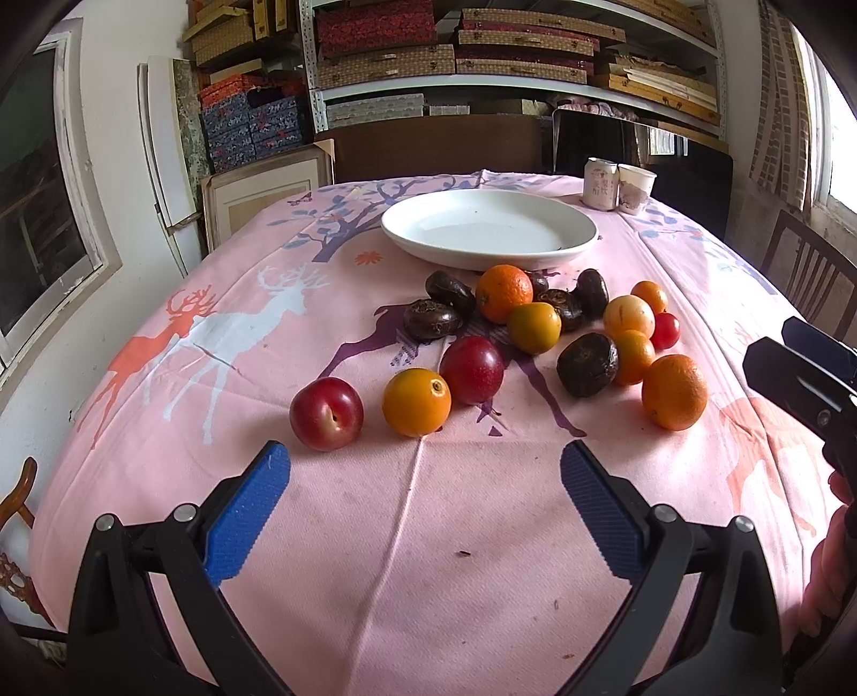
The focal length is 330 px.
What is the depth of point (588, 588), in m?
0.102
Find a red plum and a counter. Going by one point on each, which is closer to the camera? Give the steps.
Red plum: pixel (327, 414), depth ≈ 15.9 cm
Counter: pixel (429, 562), depth ≈ 12.4 cm
Comparison: 12.4 < 15.9
Closer: counter
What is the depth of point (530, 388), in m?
0.202
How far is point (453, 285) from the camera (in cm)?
24.4
